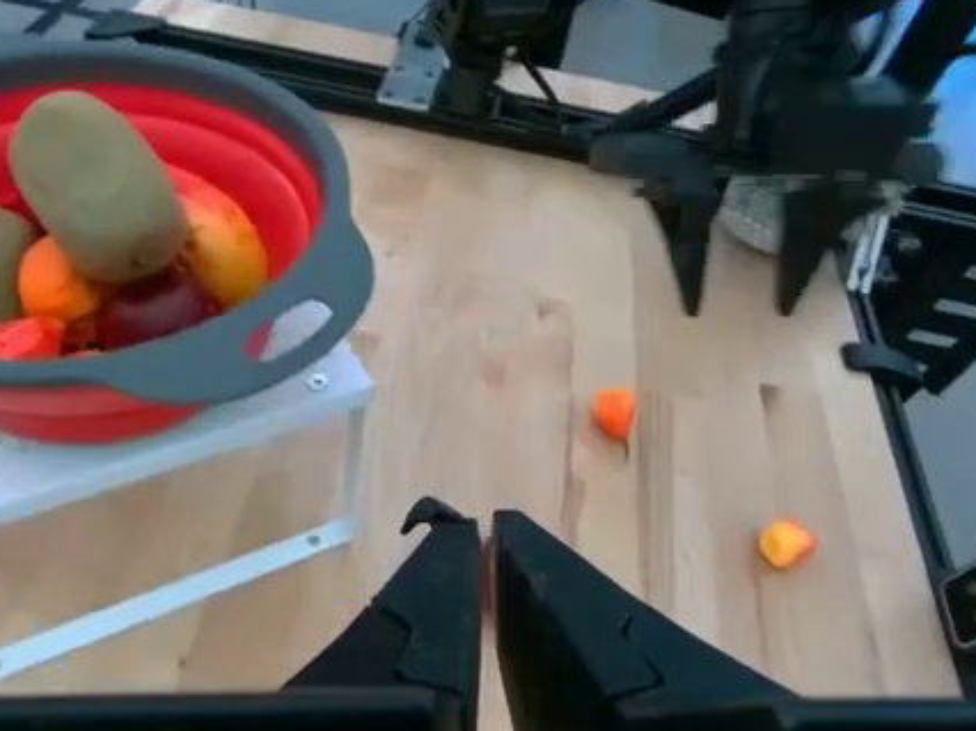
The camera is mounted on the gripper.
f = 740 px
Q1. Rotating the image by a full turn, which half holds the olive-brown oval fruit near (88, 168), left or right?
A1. left

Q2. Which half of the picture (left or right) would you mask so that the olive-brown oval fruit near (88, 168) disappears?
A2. left

